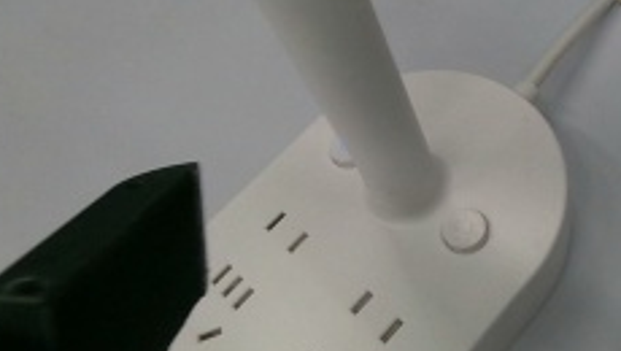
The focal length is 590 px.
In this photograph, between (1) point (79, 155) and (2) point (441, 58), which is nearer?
(2) point (441, 58)

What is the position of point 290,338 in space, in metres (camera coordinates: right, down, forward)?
(-0.005, 0.048, 0.179)

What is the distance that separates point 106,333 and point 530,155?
143 mm

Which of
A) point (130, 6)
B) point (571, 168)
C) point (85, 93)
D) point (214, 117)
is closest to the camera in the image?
point (571, 168)

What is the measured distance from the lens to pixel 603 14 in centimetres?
22.8

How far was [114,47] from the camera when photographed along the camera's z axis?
0.34 m

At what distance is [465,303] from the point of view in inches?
6.39

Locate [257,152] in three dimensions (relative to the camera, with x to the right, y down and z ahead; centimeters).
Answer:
(-2.2, -1.0, 26.3)

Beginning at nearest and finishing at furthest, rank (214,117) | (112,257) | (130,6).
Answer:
1. (112,257)
2. (214,117)
3. (130,6)

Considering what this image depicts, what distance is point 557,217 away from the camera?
0.538ft

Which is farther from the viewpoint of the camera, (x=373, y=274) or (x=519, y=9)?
(x=519, y=9)

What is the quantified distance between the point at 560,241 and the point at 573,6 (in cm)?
12.3

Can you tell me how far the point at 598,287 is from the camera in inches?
6.99

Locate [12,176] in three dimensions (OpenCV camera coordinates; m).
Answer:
(-0.147, 0.000, 0.319)

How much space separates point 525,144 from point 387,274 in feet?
0.20

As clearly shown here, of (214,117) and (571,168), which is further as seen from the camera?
(214,117)

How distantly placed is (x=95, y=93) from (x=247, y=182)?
0.399 feet

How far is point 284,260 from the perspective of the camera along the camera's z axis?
19.3 cm

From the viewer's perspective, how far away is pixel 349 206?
0.636 feet

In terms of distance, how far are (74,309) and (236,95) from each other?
227 mm

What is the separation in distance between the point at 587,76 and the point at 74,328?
0.683 ft

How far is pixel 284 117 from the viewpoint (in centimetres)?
26.7

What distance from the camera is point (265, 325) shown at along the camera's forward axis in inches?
7.25
